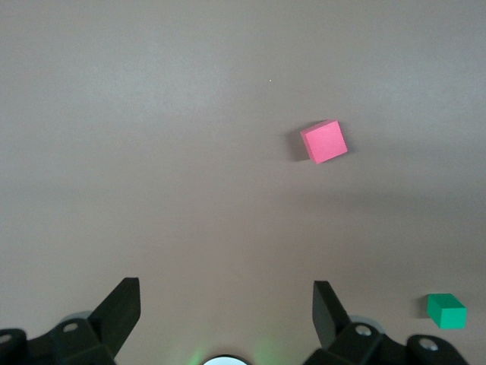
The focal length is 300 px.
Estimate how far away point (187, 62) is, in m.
0.55
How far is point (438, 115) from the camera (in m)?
0.55
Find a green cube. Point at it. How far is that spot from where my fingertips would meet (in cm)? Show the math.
Where the fingertips would meet: at (226, 297), depth ≈ 16.4 cm
Green cube: at (446, 309), depth ≈ 60.3 cm
Forward = object depth − fingertip depth = 60.3 − 16.4 = 43.9 cm
Right of the fingertips ≈ 42.5 cm
Down from the fingertips ≈ 19.4 cm
Straight-line distance = √(forward² + right² + down²) = √(43.9² + 42.5² + 19.4²) = 64.1 cm
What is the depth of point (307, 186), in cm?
59.9
